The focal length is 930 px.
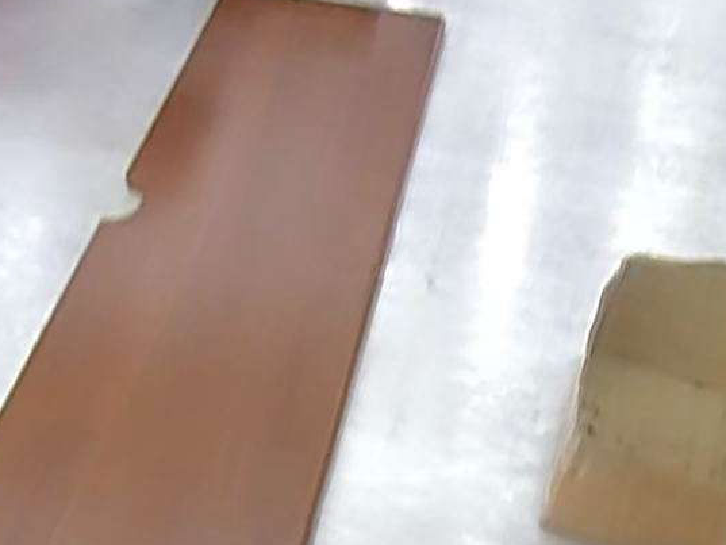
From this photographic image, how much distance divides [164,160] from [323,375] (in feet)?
1.164

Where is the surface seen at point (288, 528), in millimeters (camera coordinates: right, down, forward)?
(-73, 251, 909)

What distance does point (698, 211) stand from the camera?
1.647 metres

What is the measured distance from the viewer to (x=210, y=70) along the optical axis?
1268 mm

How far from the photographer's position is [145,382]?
0.968m

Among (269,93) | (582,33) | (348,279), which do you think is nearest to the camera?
(348,279)

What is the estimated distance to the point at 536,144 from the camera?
163.4cm

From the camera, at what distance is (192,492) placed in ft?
2.992

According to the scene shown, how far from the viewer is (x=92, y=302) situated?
1.019 metres

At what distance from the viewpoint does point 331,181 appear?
3.858ft

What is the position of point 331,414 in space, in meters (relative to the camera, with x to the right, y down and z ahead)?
(-0.033, 0.154, 1.005)

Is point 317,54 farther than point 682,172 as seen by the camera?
No

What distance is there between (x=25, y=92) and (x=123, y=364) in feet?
1.712

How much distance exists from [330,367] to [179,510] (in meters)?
0.238

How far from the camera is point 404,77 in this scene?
1293mm

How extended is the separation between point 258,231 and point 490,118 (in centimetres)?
63.9

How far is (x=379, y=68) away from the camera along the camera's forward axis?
1293mm

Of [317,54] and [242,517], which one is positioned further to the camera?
[317,54]

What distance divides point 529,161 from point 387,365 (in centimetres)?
66.9

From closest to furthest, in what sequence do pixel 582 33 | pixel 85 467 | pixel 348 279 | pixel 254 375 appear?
pixel 85 467 → pixel 254 375 → pixel 348 279 → pixel 582 33

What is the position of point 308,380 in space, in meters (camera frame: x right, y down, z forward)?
(-0.059, 0.120, 1.026)

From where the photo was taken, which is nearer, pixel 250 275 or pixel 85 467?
pixel 85 467

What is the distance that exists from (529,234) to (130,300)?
33.31 inches
